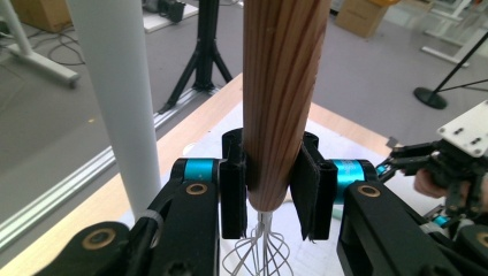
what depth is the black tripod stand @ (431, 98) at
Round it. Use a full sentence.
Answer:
The estimated depth of the black tripod stand @ (431, 98) from the camera is 209 cm.
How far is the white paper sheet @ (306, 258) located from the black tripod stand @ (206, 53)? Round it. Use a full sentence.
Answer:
Measured in 3D, the distance from the white paper sheet @ (306, 258) to the black tripod stand @ (206, 53) is 128 cm.
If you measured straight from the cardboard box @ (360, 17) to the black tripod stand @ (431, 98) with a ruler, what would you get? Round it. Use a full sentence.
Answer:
The estimated distance from the black tripod stand @ (431, 98) to the cardboard box @ (360, 17) is 120 cm.
